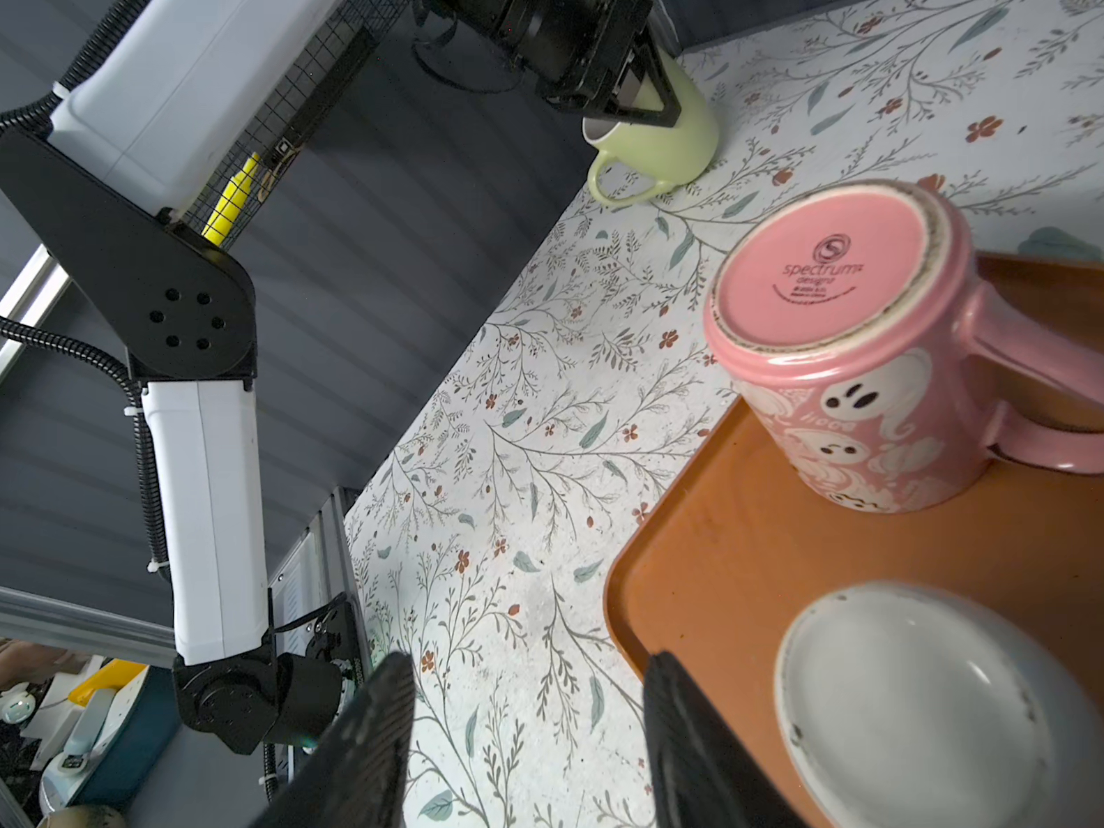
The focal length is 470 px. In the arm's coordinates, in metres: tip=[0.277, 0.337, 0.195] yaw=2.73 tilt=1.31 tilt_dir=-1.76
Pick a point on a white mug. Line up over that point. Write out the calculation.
White mug: pixel (913, 696)
Where the gripper would land: (801, 781)
Error right in the picture ≈ 0.058 m
Error up in the picture ≈ 0.001 m
Picture right, in the arm's axes = (cos(yaw), sin(yaw)) = (cos(2.73), sin(2.73)) = (-0.916, 0.400)
Picture up, in the arm's axes = (-sin(yaw), cos(yaw)) = (-0.400, -0.916)
Move = error right × picture right + error up × picture up = 0.058 × (-0.916, 0.400) + 0.001 × (-0.400, -0.916) = (-0.054, 0.022) m
Goal = tip + move = (0.277, 0.337) + (-0.054, 0.022) = (0.223, 0.359) m
Distance to move = √((-0.054)² + 0.022²) = 0.058 m
Lined up before moving (within 0.02 m)? 0.058 ≥ 0.02, so no
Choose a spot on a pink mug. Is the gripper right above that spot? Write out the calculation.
Pink mug: pixel (847, 363)
Where the gripper would land: (801, 781)
Error right in the picture ≈ 0.083 m
Error up in the picture ≈ 0.083 m
Picture right, in the arm's axes = (cos(yaw), sin(yaw)) = (cos(2.73), sin(2.73)) = (-0.916, 0.400)
Picture up, in the arm's axes = (-sin(yaw), cos(yaw)) = (-0.400, -0.916)
Move = error right × picture right + error up × picture up = 0.083 × (-0.916, 0.400) + 0.083 × (-0.400, -0.916) = (-0.109, -0.043) m
Goal = tip + move = (0.277, 0.337) + (-0.109, -0.043) = (0.168, 0.294) m
Distance to move = √((-0.109)² + (-0.043)²) = 0.117 m
Lined up (within 0.02 m)? 0.117 ≥ 0.02, so no
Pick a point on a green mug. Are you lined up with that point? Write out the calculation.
Green mug: pixel (674, 138)
Where the gripper would land: (801, 781)
Error right in the picture ≈ 0.077 m (measured parallel to the ground, though from here the point appears left of the landing spot)
Error up in the picture ≈ 0.406 m
Picture right, in the arm's axes = (cos(yaw), sin(yaw)) = (cos(2.73), sin(2.73)) = (-0.916, 0.400)
Picture up, in the arm's axes = (-sin(yaw), cos(yaw)) = (-0.400, -0.916)
Move = error right × picture right + error up × picture up = 0.077 × (-0.916, 0.400) + 0.406 × (-0.400, -0.916) = (-0.233, -0.341) m
Goal = tip + move = (0.277, 0.337) + (-0.233, -0.341) = (0.044, -0.004) m
Distance to move = √((-0.233)² + (-0.341)²) = 0.413 m
Lined up (within 0.02 m)? 0.413 ≥ 0.02, so no
